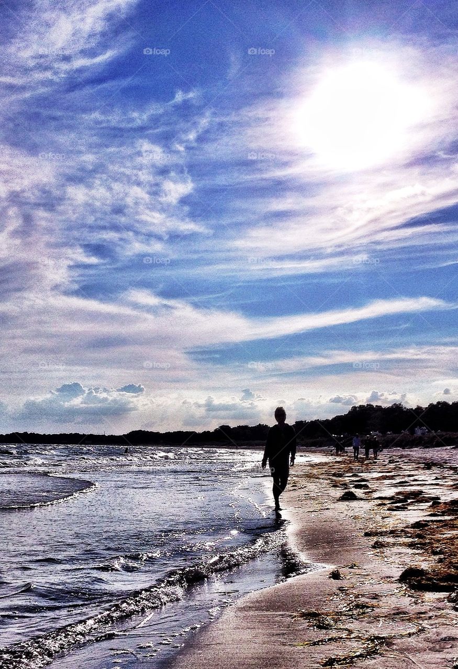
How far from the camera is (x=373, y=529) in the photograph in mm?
9375

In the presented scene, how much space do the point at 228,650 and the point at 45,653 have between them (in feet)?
5.20

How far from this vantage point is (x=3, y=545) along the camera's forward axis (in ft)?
30.8

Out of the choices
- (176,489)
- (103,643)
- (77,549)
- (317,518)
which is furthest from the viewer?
(176,489)

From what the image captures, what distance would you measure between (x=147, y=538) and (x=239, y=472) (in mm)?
24771

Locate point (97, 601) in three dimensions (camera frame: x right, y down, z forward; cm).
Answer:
(-144, 294, 609)

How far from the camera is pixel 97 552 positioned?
8.73m

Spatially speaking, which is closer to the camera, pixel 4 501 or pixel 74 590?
pixel 74 590

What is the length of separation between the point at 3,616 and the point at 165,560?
2.84 meters

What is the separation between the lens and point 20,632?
511 centimetres

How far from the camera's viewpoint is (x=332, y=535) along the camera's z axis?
9289 millimetres

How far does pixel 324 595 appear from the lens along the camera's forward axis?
549 cm

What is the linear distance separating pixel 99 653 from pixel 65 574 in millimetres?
3249

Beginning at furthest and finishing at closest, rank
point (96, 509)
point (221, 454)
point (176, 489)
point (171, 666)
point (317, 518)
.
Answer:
1. point (221, 454)
2. point (176, 489)
3. point (96, 509)
4. point (317, 518)
5. point (171, 666)

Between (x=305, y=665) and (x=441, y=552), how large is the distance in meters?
3.86

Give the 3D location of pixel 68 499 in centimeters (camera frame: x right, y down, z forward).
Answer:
(-484, 497, 1673)

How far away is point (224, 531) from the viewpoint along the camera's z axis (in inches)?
409

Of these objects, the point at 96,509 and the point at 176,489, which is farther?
the point at 176,489

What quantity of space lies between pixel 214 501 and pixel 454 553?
9.83 meters

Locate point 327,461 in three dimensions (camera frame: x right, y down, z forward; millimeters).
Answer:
(8287, 10676, 46531)

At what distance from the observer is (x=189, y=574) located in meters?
7.07

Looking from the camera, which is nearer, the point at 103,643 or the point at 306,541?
the point at 103,643

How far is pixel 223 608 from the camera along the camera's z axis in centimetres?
545
